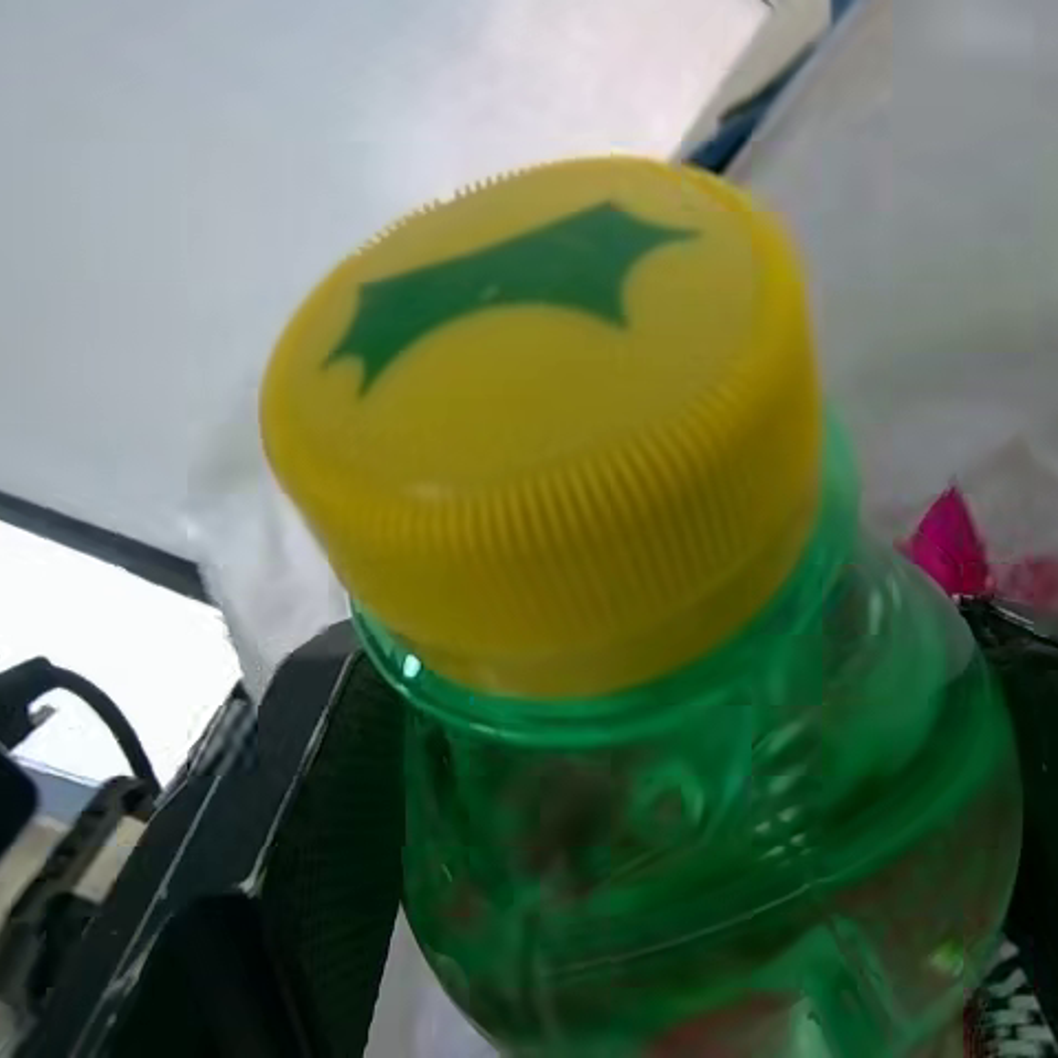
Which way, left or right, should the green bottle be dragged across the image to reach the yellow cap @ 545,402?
Left.
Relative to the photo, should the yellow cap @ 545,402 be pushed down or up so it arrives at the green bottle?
Down.
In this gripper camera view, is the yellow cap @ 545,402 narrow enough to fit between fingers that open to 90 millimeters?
Yep.
